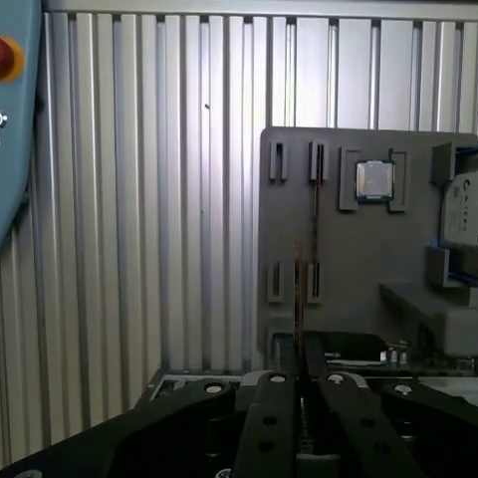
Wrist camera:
Tell me the width of the square silver processor chip at (373, 174) in the real world. In millimeters, please. Return JSON.
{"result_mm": 34}
What depth does the camera see the square silver processor chip at (373, 174) at in millimeters? Return JSON.
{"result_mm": 353}
